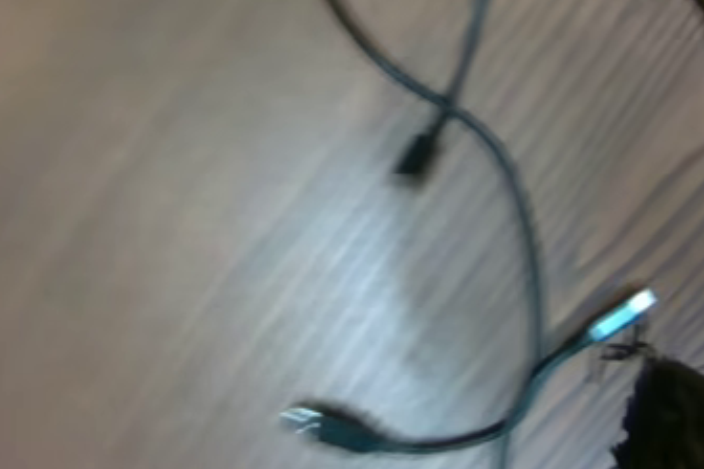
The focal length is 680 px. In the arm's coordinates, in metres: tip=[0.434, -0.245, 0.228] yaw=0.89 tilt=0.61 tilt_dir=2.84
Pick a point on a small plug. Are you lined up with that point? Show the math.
Small plug: at (323, 423)
Going straight down, the gripper lands at: (429, 285)
Offset right in the picture ≈ -0.049 m
Offset up in the picture ≈ -0.065 m
Picture right, in the arm's axes = (cos(yaw), sin(yaw)) = (cos(0.89), sin(0.89)) = (0.629, 0.777)
Picture up, in the arm's axes = (-sin(yaw), cos(yaw)) = (-0.777, 0.629)
Move = offset right × picture right + offset up × picture up = -0.049 × (0.629, 0.777) + (-0.065) × (-0.777, 0.629) = (0.020, -0.079) m
Target = tip + move = (0.434, -0.245) + (0.020, -0.079) = (0.454, -0.324) m
Length of the move = √(0.020² + (-0.079)²) = 0.081 m
Lined up (within 0.02 m)? 0.081 ≥ 0.02, so no
